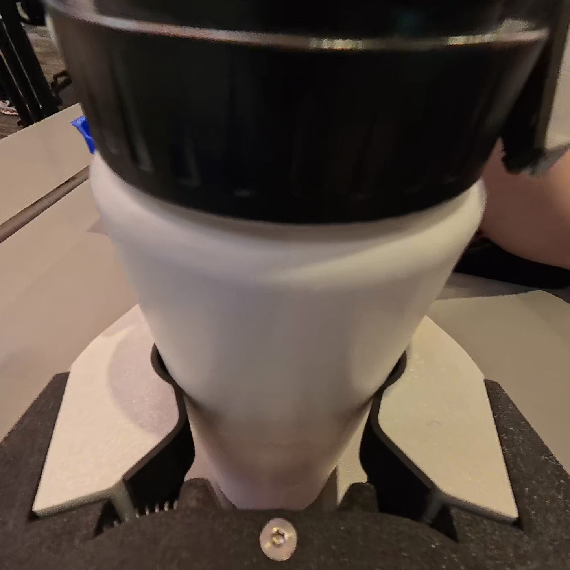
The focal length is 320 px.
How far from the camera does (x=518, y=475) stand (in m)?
0.060

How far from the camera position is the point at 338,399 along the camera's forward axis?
0.071 meters

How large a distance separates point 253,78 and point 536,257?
13.97 inches

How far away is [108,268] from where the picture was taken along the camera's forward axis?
0.991ft

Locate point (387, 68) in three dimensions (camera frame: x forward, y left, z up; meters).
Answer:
(0.035, -0.010, 0.022)

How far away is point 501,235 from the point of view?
0.968 ft

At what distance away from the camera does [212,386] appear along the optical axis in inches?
2.77

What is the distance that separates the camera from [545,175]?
0.253 metres

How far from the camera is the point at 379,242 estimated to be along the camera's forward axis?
0.153 feet

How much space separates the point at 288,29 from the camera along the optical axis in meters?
0.035

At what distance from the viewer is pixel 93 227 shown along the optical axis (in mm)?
345

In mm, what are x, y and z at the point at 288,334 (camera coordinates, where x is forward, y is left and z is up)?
(53, -1, -9)

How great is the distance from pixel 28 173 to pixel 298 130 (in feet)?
1.701

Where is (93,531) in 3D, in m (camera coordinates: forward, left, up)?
(0.049, 0.032, -0.042)
